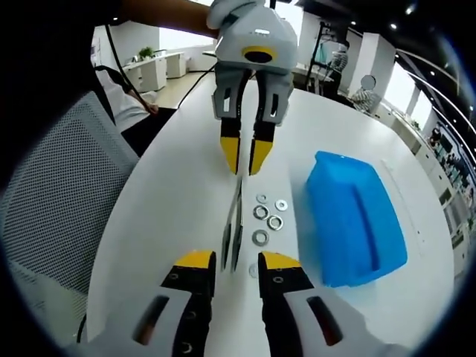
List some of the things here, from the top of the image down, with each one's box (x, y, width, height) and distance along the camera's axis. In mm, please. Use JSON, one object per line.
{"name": "white cabinet", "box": [167, 53, 19, 25], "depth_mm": 2798}
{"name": "white cabinet", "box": [123, 57, 44, 35], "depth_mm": 2219}
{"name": "blue plastic bin", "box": [306, 151, 102, 136], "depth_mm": 161}
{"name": "metal washer", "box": [256, 194, 12, 10], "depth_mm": 196}
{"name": "metal washer", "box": [274, 199, 14, 13], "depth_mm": 192}
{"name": "metal washer", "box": [253, 205, 17, 15], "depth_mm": 180}
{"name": "metal washer", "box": [248, 263, 11, 15], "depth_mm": 138}

